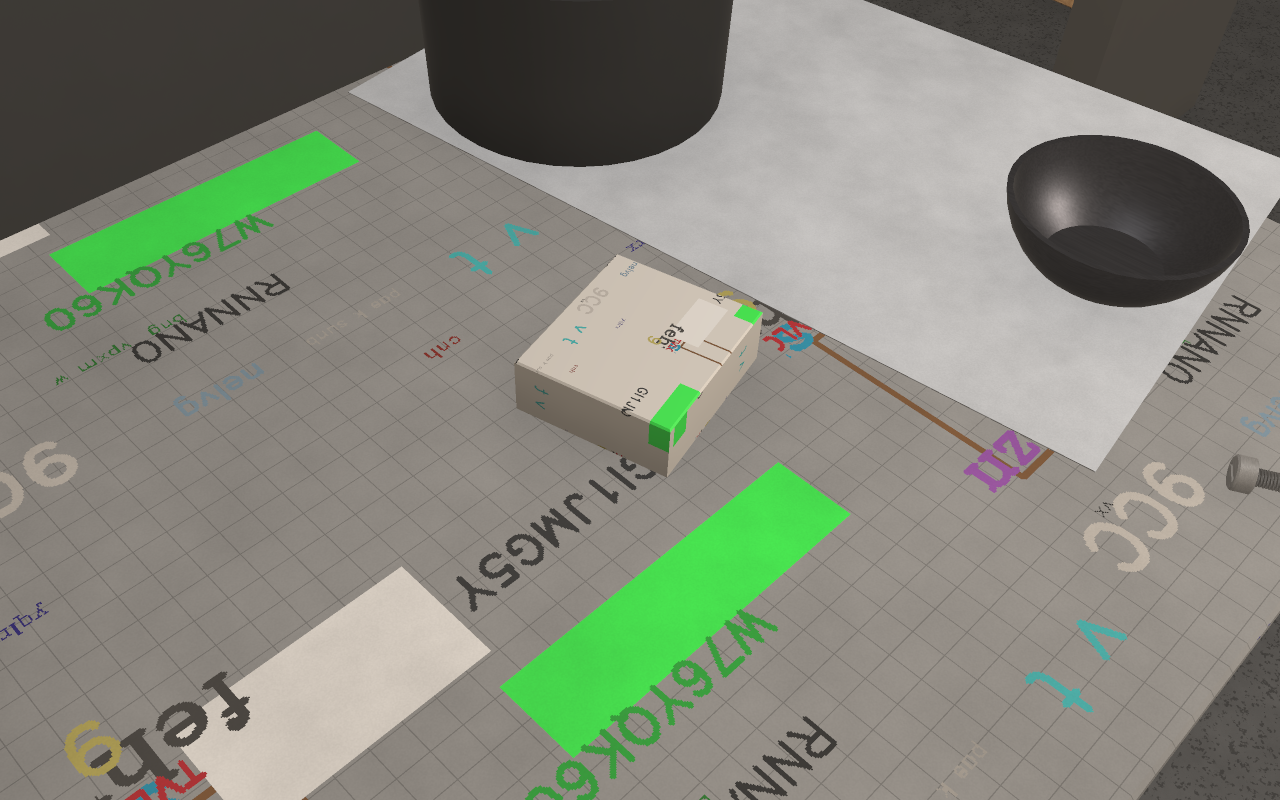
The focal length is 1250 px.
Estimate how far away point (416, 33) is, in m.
1.075
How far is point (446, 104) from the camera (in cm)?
66.6
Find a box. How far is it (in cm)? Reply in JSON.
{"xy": [638, 363], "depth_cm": 51.4}
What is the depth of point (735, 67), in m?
0.726
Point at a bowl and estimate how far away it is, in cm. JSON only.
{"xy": [1123, 219], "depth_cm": 62.5}
